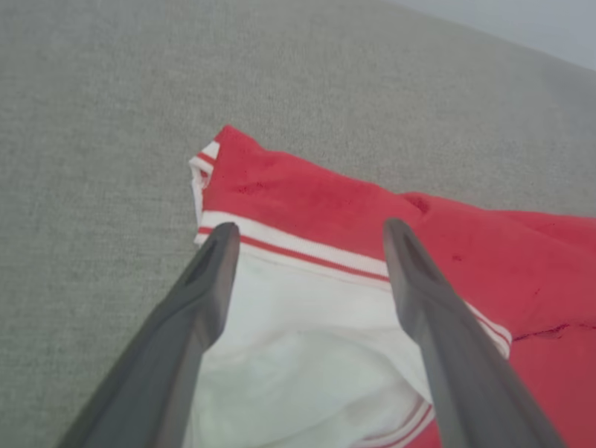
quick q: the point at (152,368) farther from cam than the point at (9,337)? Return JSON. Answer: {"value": false}
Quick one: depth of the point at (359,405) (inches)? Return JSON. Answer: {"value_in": 6.3}
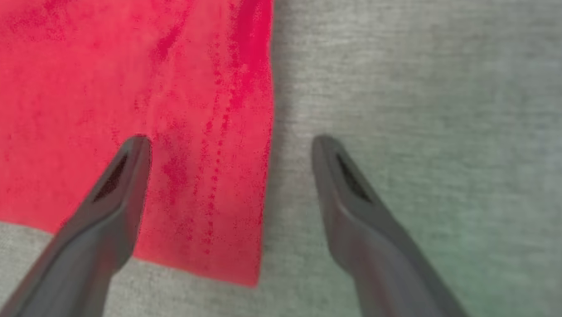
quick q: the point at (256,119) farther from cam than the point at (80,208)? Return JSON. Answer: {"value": true}
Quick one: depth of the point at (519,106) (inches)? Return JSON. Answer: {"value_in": 4.0}
